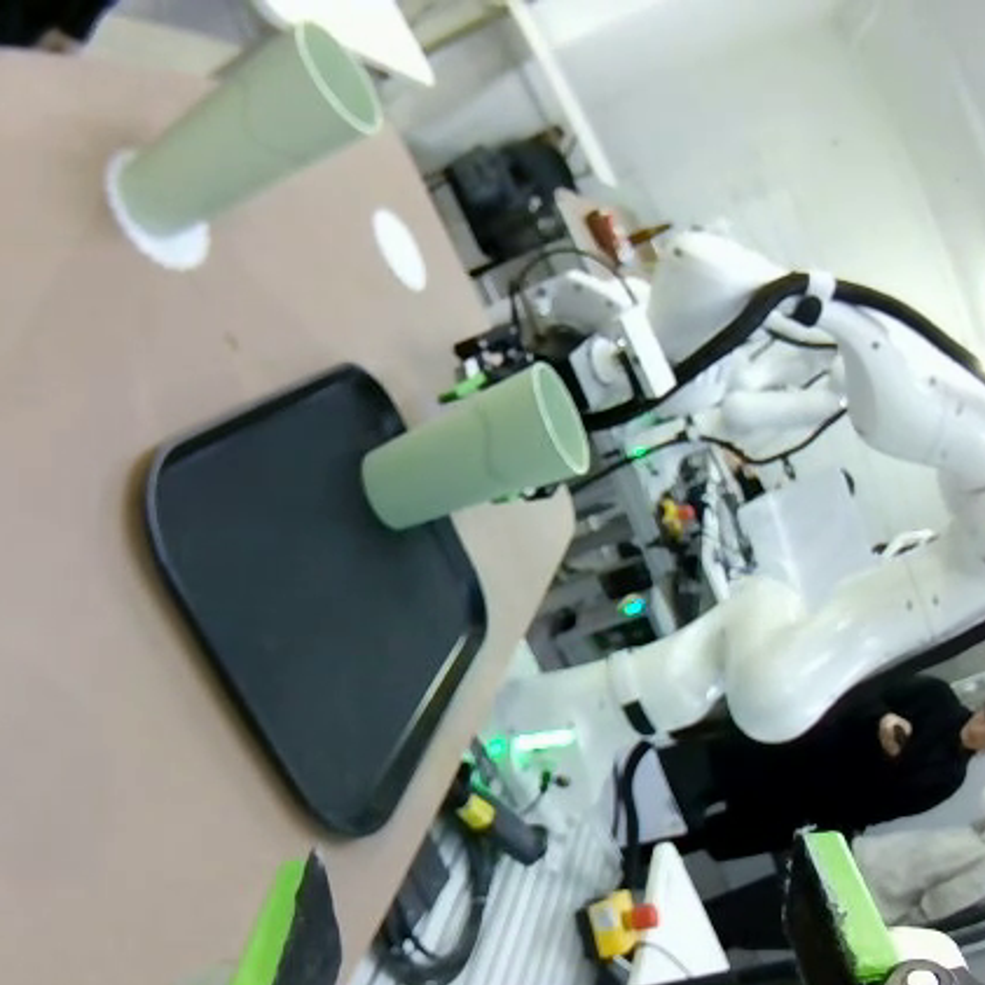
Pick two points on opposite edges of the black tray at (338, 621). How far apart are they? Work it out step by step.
Physical span ~ 26.4 cm
Edges: (240, 411), (413, 770)
Span in the image = sqrt((413 - 240)**2 + (770 - 411)**2) = 399 px
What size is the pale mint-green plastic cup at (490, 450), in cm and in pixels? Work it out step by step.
Physical span ~ 17.3 cm
Edges: (373, 505), (577, 410)
Span in the image = sqrt((577 - 373)**2 + (505 - 410)**2) = 225 px
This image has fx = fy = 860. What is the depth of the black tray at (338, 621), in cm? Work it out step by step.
Distance from the camera = focal length * physical span / span in the image = 860 * 26.4 / 399 = 56.9 cm
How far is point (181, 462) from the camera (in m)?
0.469
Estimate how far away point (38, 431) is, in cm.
37.6
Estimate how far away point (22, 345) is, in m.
0.377
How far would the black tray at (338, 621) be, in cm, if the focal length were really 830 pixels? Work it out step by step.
Distance from the camera = focal length * physical span / span in the image = 830 * 26.4 / 399 = 54.9 cm
